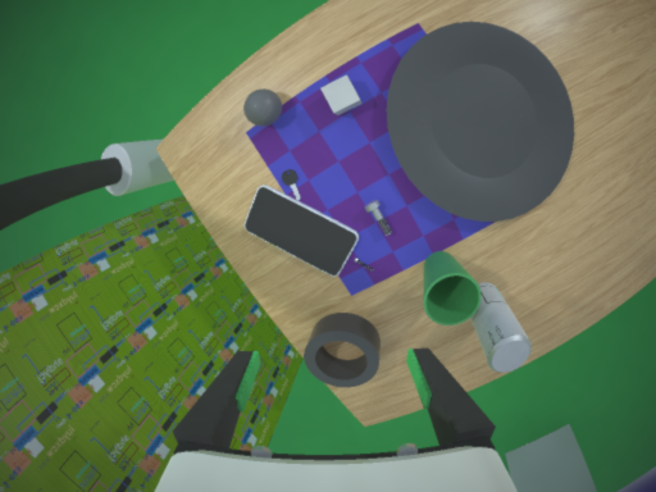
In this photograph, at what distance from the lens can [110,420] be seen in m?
0.36

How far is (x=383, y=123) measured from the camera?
0.34 metres

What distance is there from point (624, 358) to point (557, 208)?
1618 mm

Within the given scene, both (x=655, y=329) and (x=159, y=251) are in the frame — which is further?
(x=655, y=329)

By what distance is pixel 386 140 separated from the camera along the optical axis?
347mm

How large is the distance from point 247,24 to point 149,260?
874mm

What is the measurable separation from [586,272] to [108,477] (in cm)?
82.6

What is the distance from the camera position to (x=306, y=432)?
1501mm

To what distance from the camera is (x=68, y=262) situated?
0.43m

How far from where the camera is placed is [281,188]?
393mm

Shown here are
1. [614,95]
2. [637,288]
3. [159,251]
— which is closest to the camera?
[614,95]

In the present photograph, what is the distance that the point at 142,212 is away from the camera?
0.67 m

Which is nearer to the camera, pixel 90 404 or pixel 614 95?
pixel 614 95

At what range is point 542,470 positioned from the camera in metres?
1.07

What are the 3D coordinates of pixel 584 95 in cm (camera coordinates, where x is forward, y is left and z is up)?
(26.7, -34.7, 20.4)

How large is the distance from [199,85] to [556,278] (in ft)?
4.01

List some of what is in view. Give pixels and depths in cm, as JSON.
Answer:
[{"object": "can", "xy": [500, 332], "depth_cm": 27.8}, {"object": "ball", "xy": [263, 106], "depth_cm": 31.5}, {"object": "bolt", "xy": [378, 215], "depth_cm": 36.7}, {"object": "phone", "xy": [300, 231], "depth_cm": 39.8}, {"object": "plate", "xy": [481, 121], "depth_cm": 31.2}, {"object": "cup", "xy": [450, 291], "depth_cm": 36.4}]

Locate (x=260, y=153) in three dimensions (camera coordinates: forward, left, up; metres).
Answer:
(0.380, 0.089, 0.123)
